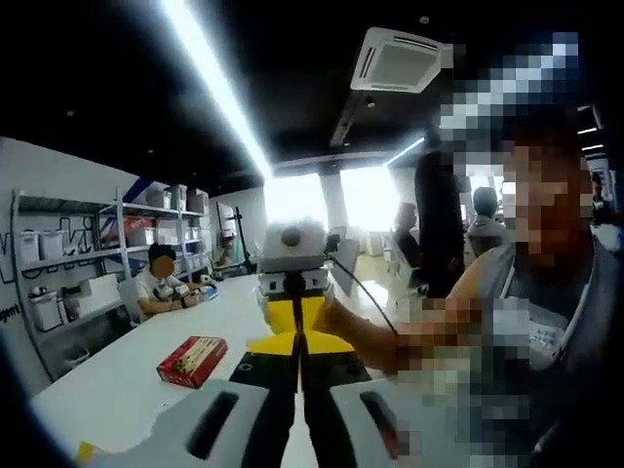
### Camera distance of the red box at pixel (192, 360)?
0.47 meters

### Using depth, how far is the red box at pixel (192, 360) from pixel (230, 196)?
5.26 meters

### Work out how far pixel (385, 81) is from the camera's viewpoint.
1.51 meters

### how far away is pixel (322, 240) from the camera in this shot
0.23 meters

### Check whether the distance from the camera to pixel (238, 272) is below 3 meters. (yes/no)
yes

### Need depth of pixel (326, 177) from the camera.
5.17 meters

